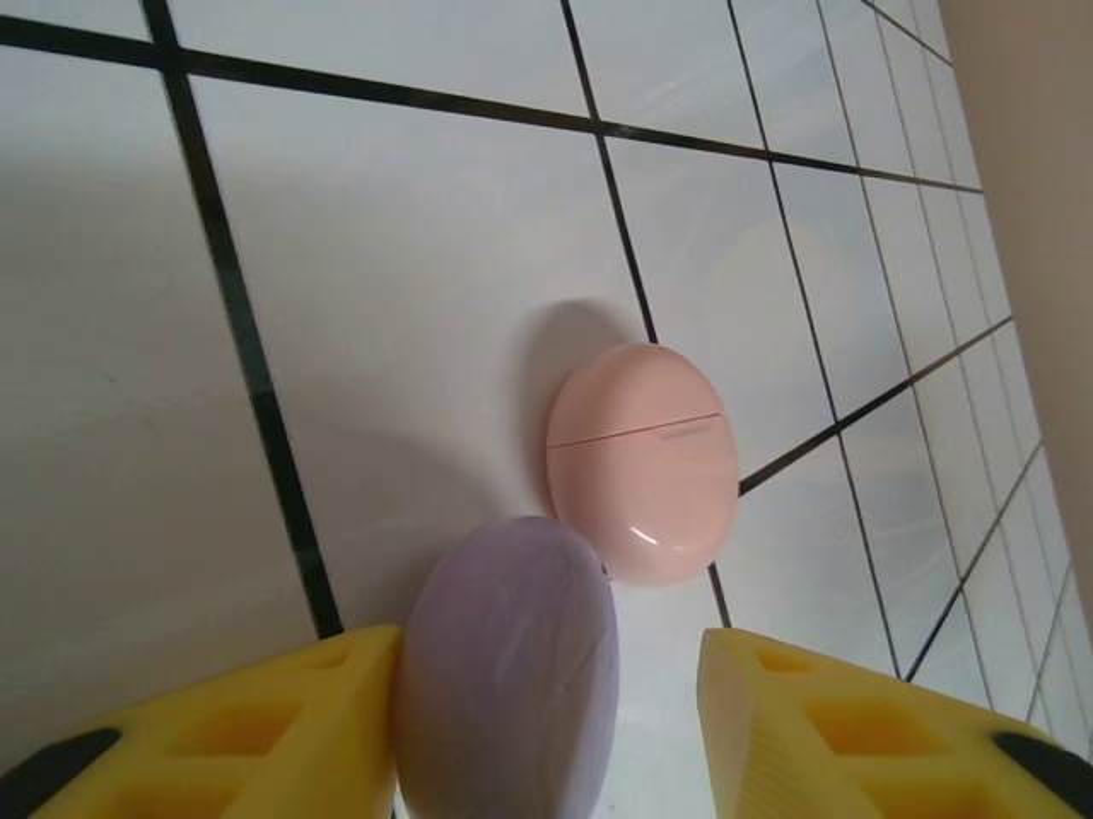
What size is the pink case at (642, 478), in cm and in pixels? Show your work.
Real size ≈ 4.7 cm
Edges: (642, 345), (642, 584)
Size in the image = 584 - 345 = 239 px
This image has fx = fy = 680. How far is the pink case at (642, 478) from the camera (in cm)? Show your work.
Distance from the camera = focal length · real size / size in the image = 680 · 4.7 / 239 = 13.4 cm
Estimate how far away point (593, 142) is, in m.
0.164
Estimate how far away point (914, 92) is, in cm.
41.3
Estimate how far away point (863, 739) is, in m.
0.069
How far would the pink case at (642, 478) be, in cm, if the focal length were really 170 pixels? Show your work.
Distance from the camera = focal length · real size / size in the image = 170 · 4.7 / 239 = 3.3 cm
